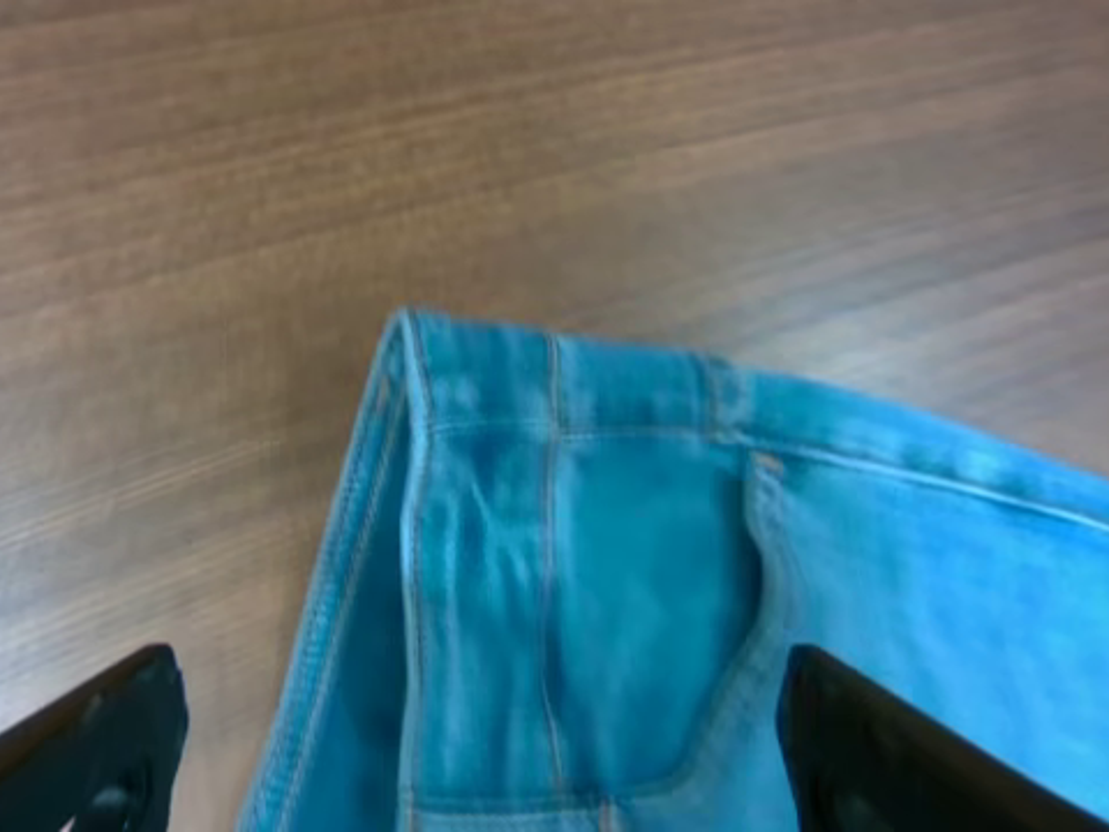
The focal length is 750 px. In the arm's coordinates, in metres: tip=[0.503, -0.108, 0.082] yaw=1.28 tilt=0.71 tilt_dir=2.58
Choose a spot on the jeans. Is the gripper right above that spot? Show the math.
Jeans: pixel (634, 511)
Spot straight below the gripper: (409, 641)
Error right in the picture ≈ 0.057 m
Error up in the picture ≈ 0.031 m
Picture right, in the arm's axes = (cos(yaw), sin(yaw)) = (cos(1.28), sin(1.28)) = (0.287, 0.958)
Picture up, in the arm's axes = (-sin(yaw), cos(yaw)) = (-0.958, 0.287)
Move = error right × picture right + error up × picture up = 0.057 × (0.287, 0.958) + 0.031 × (-0.958, 0.287) = (-0.013, 0.064) m
New position = tip + move = (0.503, -0.108) + (-0.013, 0.064) = (0.490, -0.044) m
Length of the move = √((-0.013)² + 0.064²) = 0.065 m
Lined up (within 0.02 m)? 0.065 ≥ 0.02, so no
